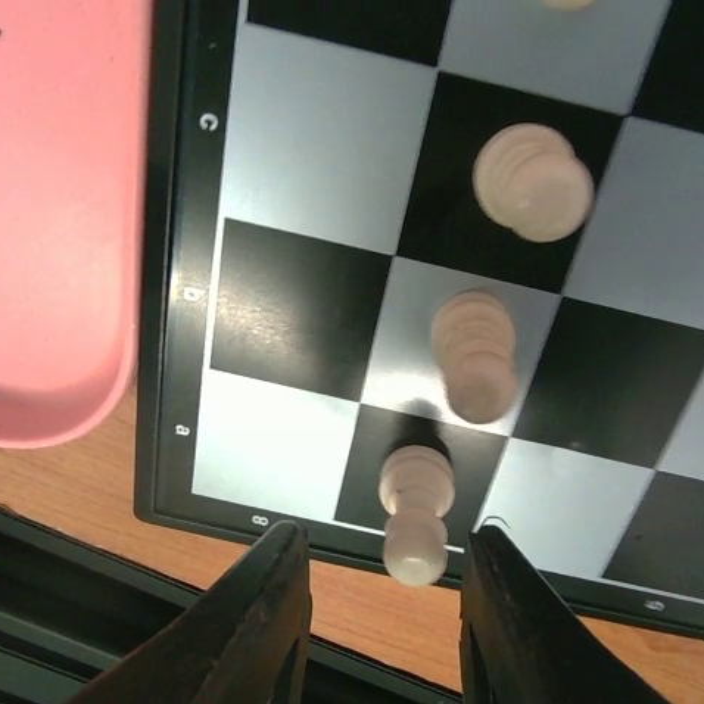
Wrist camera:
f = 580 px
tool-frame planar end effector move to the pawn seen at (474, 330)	Right by 0.5 in and up by 1.3 in
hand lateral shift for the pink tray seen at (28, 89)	Left by 2.8 in
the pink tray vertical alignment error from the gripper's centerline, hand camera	Up by 2.8 in
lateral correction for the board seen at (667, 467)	Right
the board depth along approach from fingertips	1.1 in
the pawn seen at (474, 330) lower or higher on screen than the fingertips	Higher
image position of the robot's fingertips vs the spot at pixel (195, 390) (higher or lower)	Lower
